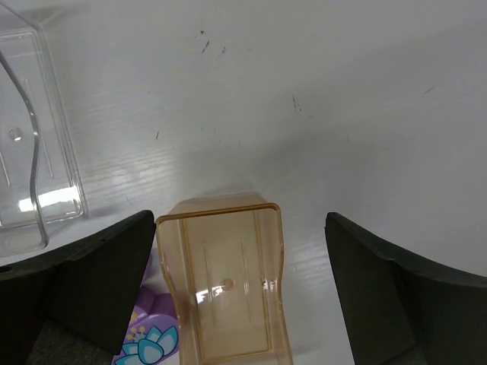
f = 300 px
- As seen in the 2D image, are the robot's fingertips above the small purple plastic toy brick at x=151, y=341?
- Yes.
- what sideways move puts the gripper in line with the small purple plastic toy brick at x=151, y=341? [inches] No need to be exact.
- 3 in to the left.
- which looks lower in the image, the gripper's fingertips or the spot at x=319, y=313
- The spot at x=319, y=313.
